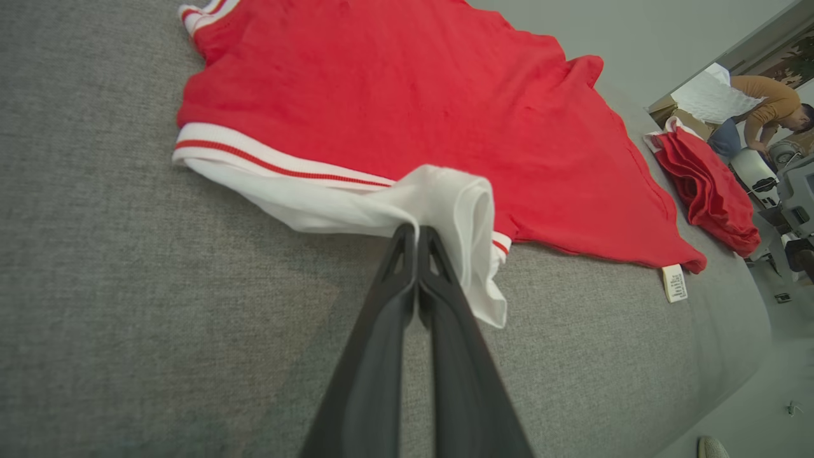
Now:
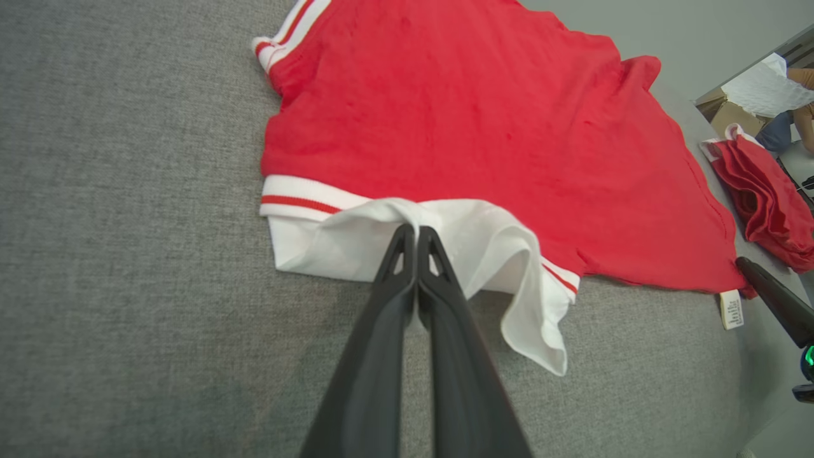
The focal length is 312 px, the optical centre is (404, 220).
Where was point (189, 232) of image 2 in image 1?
[97, 181]
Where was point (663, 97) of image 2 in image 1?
[609, 95]
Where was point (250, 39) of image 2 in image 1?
[178, 8]
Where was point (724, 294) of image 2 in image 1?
[666, 268]
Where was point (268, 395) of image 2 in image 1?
[172, 345]
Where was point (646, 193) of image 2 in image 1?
[586, 174]
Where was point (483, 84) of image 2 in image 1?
[422, 66]
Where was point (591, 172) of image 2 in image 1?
[530, 151]
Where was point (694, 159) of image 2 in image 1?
[636, 148]
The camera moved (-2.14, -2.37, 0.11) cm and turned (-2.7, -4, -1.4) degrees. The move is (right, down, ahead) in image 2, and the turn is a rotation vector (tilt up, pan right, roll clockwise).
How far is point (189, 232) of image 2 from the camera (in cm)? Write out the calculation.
In image 1: (97, 181)
Lens distortion: too large to triangulate
Depth ≈ 10.2 cm
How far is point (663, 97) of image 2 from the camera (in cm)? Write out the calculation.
In image 1: (609, 95)
Lens distortion: too large to triangulate
Depth ≈ 36.7 cm
